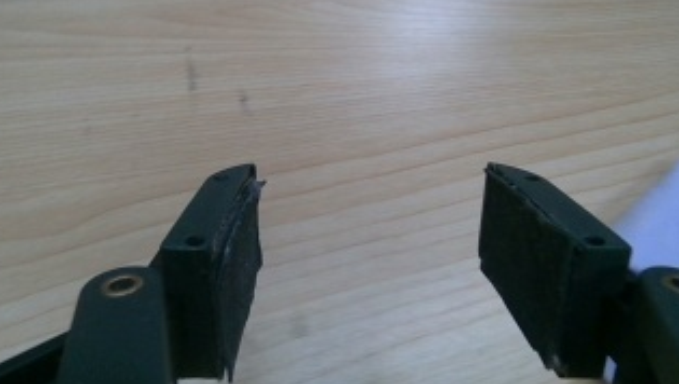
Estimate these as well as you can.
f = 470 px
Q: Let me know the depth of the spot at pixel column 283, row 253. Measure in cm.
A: 16.3
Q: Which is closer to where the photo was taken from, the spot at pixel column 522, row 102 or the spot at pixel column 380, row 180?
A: spot at pixel column 380, row 180
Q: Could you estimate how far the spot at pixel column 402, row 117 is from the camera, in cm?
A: 20.8
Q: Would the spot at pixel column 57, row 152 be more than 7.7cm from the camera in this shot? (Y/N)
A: Y
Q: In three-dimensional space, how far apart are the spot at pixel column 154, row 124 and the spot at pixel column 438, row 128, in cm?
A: 12.1
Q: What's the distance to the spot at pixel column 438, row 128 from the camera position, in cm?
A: 20.8
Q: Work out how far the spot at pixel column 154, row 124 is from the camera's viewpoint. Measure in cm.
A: 18.6
